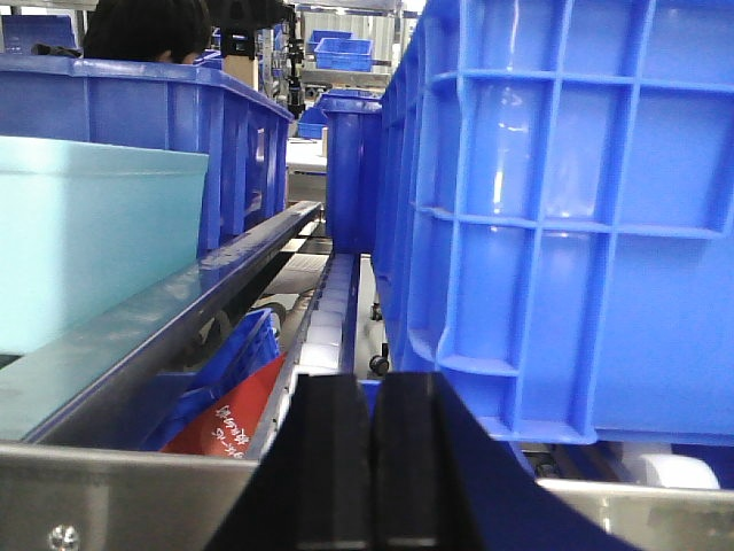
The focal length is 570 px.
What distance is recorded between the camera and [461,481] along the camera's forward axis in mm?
74

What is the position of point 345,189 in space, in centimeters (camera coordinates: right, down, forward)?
(-2.4, -7.6, 63.8)

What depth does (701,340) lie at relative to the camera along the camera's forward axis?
0.229 metres

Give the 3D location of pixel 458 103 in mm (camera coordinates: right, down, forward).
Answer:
(32, -54, 201)

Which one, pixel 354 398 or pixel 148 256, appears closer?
pixel 354 398

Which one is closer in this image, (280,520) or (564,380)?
(280,520)

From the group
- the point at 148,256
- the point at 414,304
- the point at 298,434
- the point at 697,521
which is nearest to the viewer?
the point at 298,434

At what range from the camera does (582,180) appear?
0.202 metres

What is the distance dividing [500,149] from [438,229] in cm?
3.9

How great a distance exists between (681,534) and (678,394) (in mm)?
67

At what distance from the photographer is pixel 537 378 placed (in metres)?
0.221

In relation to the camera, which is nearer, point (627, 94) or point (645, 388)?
point (627, 94)

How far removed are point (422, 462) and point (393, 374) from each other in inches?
1.01

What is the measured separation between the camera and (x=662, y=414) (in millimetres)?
239

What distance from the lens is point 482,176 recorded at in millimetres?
203

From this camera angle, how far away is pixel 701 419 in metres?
0.243

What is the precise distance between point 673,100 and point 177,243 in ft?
1.180

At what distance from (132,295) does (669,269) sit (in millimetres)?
294

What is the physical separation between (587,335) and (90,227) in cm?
24.5

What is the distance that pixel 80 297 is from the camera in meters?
0.293

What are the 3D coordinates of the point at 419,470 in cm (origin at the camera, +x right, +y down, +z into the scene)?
(0.7, 3.1, 8.2)

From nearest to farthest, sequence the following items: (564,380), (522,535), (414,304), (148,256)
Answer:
(522,535) → (564,380) → (414,304) → (148,256)

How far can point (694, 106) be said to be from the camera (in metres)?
0.198
